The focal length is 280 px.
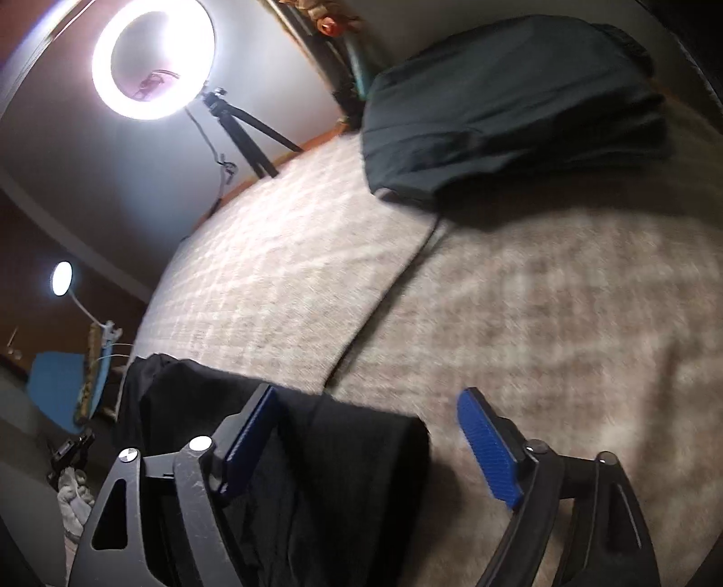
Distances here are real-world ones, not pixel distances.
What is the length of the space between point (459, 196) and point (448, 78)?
0.376 ft

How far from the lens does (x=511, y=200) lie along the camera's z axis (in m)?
0.154

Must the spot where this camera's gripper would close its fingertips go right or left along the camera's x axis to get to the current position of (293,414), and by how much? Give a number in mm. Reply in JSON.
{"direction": "left", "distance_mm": 34}

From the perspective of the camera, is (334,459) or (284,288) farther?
(284,288)

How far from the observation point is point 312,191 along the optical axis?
302 millimetres

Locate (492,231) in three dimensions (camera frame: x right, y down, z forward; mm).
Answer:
(75, -48, 153)

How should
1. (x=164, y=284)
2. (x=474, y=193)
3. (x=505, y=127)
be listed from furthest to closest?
(x=164, y=284) > (x=474, y=193) > (x=505, y=127)

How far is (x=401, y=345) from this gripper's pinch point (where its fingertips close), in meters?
0.032

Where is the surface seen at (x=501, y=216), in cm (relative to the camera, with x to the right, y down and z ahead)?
(8.3, -6.0, 15.4)

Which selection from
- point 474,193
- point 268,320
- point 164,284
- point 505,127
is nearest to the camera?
point 505,127

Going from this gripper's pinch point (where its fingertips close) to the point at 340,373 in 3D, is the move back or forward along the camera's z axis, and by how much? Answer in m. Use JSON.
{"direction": "forward", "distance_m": 0.031}

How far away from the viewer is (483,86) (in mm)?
140

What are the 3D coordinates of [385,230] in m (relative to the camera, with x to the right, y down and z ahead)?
(0.013, -0.060, 0.202)

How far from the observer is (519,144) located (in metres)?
0.133

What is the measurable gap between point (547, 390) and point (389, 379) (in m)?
0.078

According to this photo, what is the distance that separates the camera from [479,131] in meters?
0.139

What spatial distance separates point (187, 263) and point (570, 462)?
609 millimetres

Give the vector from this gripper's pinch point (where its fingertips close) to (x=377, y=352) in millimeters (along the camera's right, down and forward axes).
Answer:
(4, -14, 26)

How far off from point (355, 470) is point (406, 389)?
5.1cm

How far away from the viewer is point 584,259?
0.115 metres

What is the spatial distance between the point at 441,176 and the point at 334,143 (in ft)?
0.867

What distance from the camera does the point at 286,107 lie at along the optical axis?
0.374 m

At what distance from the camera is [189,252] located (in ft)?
1.695

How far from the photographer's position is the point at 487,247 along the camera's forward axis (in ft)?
0.492

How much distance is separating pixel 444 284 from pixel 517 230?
0.056 meters

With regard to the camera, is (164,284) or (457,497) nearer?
(457,497)
